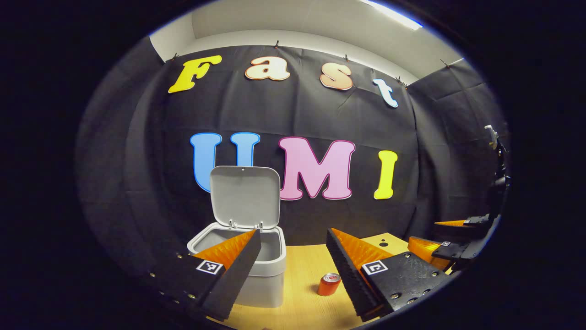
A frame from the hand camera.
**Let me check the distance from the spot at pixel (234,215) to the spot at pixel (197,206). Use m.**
0.392 m

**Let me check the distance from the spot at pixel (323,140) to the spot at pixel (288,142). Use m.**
0.159 m

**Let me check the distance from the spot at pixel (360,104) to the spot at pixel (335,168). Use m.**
0.408 m

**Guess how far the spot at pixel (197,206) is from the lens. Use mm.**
598 mm

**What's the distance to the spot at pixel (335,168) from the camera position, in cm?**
65.4 cm

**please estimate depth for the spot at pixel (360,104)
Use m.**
0.637 m

